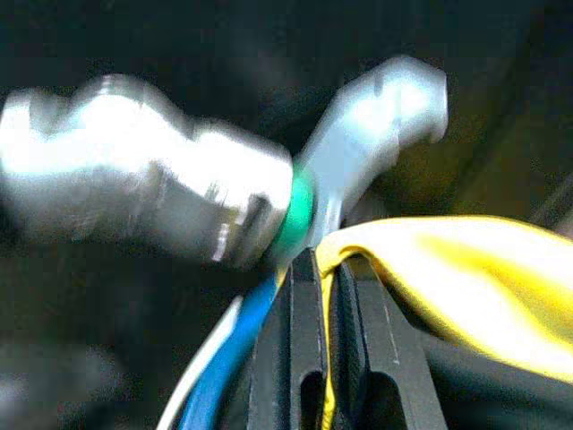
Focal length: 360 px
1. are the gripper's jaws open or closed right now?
closed or nearly closed
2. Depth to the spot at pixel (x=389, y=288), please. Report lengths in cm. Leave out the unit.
9.5
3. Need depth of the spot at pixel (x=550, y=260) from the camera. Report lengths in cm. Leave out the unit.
9.7
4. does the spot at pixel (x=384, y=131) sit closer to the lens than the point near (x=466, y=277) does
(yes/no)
No
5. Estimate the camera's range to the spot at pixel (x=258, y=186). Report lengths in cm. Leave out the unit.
17.0
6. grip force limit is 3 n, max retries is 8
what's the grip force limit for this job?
3 n
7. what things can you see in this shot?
shiny metal fitting, yellow material, blue and white strips, black gripper fingers
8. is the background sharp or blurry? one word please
blurry
